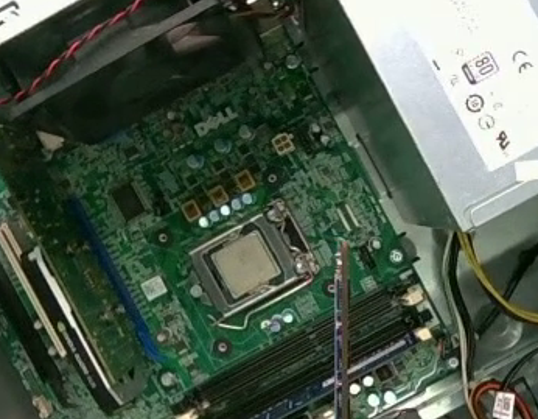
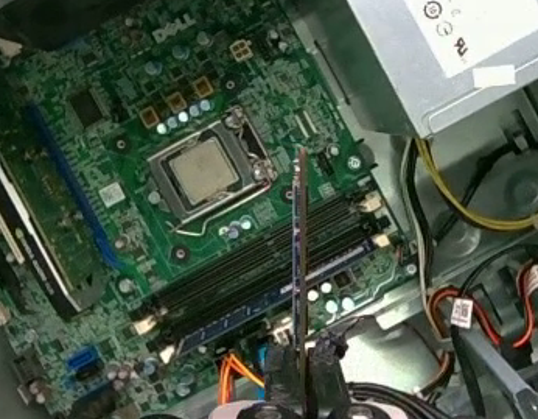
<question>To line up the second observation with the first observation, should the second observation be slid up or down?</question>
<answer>Down.</answer>
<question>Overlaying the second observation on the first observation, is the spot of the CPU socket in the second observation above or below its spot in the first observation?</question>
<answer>Above.</answer>
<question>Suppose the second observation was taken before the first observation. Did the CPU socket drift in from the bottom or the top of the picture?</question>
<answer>The top.</answer>
